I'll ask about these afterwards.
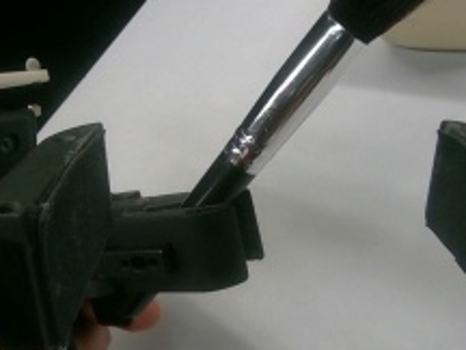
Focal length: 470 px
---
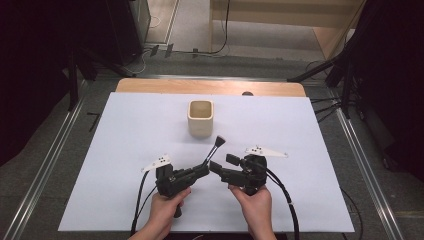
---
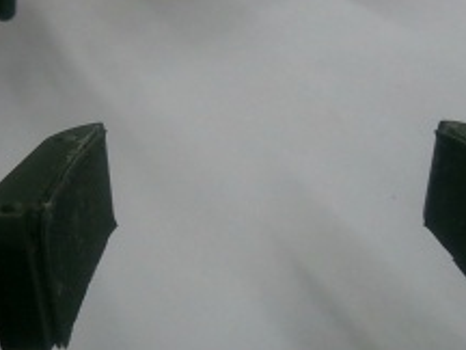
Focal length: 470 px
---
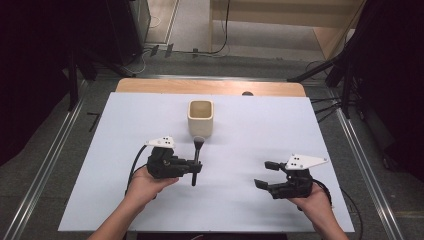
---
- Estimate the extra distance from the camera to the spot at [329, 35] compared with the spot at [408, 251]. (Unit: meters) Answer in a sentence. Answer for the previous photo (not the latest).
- Relative to the spot at [408, 251], the spot at [329, 35] is further back by 0.079m.
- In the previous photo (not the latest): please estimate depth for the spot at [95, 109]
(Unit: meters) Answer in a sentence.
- The distance from the camera to the spot at [95, 109] is 0.248m.
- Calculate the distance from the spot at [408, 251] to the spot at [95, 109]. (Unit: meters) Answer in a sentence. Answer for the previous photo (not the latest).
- The 3D distance between the spot at [408, 251] and the spot at [95, 109] comes to 0.169m.
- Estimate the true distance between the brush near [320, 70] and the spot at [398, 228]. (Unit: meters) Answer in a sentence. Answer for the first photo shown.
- The distance of the brush near [320, 70] from the spot at [398, 228] is about 0.121m.
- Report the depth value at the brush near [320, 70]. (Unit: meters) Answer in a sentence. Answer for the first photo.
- The estimated depth of the brush near [320, 70] from the camera is 0.115m.
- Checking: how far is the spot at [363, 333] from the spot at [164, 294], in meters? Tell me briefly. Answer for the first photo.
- Straight-line distance, the spot at [363, 333] to the spot at [164, 294]: 0.117m.
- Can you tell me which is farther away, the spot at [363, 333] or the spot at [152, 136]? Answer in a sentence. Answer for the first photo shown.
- Looking at the spot at [363, 333] and the spot at [152, 136], the one further back is the spot at [152, 136].
